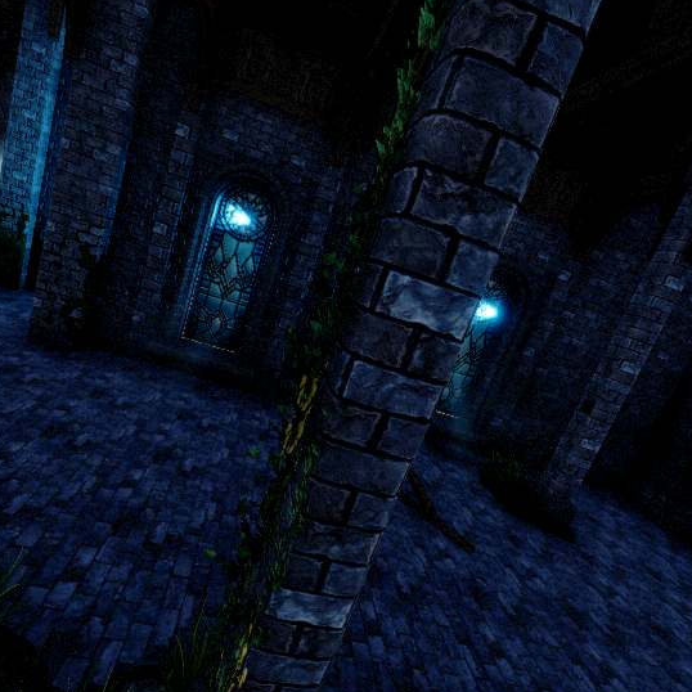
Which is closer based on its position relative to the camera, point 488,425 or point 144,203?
point 144,203

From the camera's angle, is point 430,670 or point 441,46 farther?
point 430,670

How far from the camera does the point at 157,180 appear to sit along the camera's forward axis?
8.25m

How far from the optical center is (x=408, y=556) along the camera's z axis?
5689mm

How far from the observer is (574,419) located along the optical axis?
8.26 m

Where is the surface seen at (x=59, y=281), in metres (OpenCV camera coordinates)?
(-5.72, -1.29, 7.92)

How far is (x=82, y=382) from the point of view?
7120 millimetres

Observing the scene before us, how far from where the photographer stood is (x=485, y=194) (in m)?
1.66

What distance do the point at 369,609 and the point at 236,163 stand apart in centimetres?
791

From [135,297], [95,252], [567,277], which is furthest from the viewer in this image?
[567,277]

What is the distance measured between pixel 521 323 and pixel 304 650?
936 centimetres

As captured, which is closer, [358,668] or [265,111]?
[358,668]

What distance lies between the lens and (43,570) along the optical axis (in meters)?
3.52

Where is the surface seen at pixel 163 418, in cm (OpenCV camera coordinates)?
(-316, 127, 692)

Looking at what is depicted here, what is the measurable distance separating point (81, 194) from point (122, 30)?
2928 millimetres

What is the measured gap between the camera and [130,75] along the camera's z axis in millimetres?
7345

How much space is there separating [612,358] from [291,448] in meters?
7.89

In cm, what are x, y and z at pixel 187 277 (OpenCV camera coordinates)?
(-339, -145, 861)

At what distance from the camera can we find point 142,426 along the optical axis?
643 cm

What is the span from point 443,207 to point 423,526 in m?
6.07

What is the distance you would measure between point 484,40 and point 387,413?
1450 mm

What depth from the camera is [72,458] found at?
5.10 meters

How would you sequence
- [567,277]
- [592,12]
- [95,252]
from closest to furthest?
[592,12] < [95,252] < [567,277]
